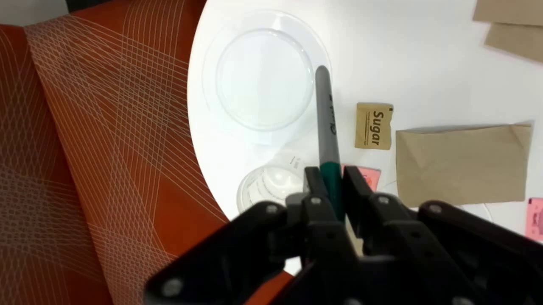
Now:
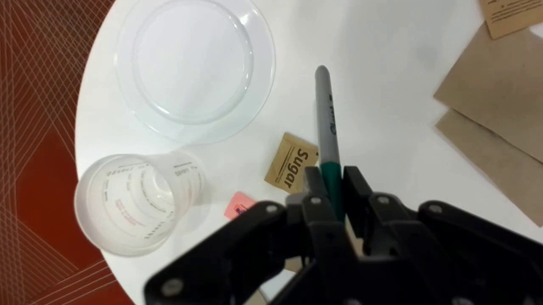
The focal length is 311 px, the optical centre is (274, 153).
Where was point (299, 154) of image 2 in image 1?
[376, 115]
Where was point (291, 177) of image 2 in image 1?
[376, 136]
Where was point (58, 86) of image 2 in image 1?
[152, 142]
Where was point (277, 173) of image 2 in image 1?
[363, 137]
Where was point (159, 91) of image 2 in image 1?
[247, 113]
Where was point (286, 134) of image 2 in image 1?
[358, 104]
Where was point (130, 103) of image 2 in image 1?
[230, 131]
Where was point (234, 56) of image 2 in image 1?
[293, 62]
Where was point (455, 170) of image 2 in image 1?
[518, 72]
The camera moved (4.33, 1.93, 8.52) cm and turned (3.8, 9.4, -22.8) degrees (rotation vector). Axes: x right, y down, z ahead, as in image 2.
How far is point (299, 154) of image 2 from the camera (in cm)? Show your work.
Match in image 1: (376, 115)
Lens distortion: small
Without the rotation = (376, 115) rotated by (-3.8, -9.4, 22.8) degrees = (325, 167)
Disparity in x = 325 - 299 = 26 px
Pixels from centre = 325 - 274 = 51 px
Depth = (focal length × move right - pixels from centre × move ahead) / disparity = (311 × 4.33 - 51 × 8.52) / 26 = (1346.63 - 434.52) / 26 = 912.11 / 26 = 35.1 cm
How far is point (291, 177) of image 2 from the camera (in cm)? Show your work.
Match in image 1: (376, 136)
Lens distortion: small
Without the rotation = (376, 136) rotated by (-3.8, -9.4, 22.8) degrees = (318, 186)
Disparity in x = 318 - 291 = 27 px
Pixels from centre = 318 - 274 = 44 px
Depth = (focal length × move right - pixels from centre × move ahead) / disparity = (311 × 4.33 - 44 × 8.52) / 27 = (1346.63 - 374.88) / 27 = 971.75 / 27 = 36.0 cm
